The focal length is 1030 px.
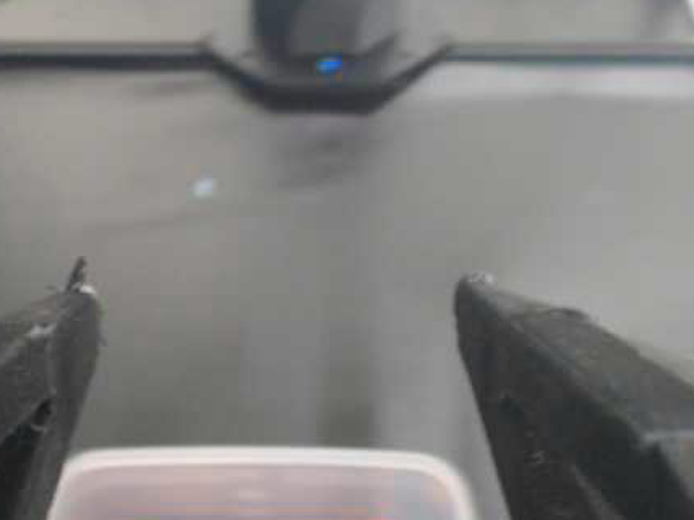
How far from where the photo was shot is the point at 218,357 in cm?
62.6

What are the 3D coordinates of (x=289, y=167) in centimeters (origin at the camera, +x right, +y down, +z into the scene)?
(-4.2, -6.8, 75.7)

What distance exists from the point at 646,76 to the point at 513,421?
2.490 feet

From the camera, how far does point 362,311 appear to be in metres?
0.66

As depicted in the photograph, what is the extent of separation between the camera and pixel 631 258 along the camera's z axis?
0.70 m

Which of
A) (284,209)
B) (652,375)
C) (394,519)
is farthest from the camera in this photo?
(284,209)

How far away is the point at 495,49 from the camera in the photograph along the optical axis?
861 millimetres

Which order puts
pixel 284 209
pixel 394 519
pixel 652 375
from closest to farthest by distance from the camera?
pixel 652 375
pixel 394 519
pixel 284 209

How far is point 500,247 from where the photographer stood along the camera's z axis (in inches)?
27.62

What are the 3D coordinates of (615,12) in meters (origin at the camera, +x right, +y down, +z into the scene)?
(0.236, -0.219, 0.921)

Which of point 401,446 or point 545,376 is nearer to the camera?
point 545,376

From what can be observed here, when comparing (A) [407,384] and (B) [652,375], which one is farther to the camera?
(A) [407,384]

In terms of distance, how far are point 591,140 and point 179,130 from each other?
1.025 feet

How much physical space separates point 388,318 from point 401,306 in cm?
1.3

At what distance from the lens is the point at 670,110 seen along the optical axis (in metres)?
0.82

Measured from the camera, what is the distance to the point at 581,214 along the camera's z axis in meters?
0.73

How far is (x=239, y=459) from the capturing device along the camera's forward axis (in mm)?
495

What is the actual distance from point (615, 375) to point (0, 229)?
0.65 meters

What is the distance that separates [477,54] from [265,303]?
12.76 inches

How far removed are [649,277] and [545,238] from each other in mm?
72

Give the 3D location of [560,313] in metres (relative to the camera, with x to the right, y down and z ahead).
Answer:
(0.029, 0.007, 0.142)

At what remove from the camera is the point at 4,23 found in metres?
0.89

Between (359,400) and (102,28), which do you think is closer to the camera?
(359,400)
